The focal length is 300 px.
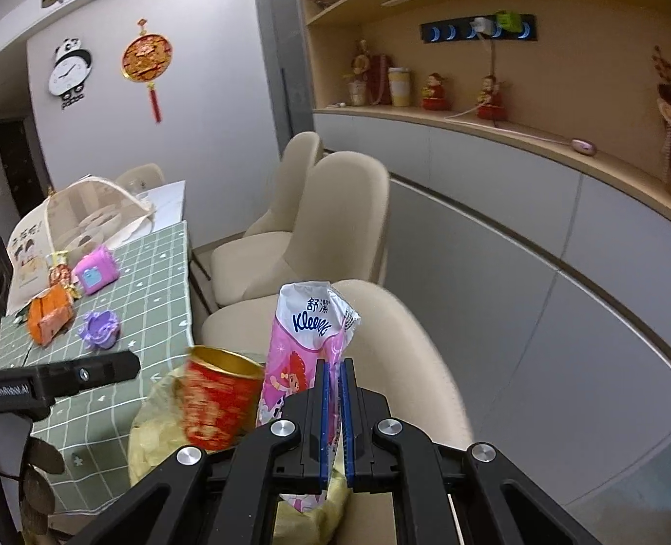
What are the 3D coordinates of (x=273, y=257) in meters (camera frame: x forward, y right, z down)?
(1.185, -0.246, -0.062)

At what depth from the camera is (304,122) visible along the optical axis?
1511mm

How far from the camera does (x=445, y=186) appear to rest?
2.383ft

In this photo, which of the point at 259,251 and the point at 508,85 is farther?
the point at 259,251

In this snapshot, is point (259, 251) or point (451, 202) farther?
point (259, 251)

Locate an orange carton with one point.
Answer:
(50, 317)

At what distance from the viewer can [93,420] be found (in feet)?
0.881

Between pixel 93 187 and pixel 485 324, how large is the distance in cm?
130.4

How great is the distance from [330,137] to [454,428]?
132.1 cm

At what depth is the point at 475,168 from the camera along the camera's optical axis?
0.604 m

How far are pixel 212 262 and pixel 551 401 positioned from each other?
4.447 feet

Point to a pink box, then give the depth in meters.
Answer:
(94, 271), 0.510 meters

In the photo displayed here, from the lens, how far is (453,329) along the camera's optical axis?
86.2 centimetres

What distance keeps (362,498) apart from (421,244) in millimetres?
790

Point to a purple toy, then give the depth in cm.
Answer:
[99,329], 38.1 cm

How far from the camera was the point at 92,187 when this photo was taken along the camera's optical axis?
0.758 m

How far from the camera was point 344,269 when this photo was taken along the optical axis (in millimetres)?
746

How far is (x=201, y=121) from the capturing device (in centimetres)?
182.7

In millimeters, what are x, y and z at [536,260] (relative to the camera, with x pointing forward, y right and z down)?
(517, 410, -31)

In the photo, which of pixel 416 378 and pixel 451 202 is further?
pixel 451 202
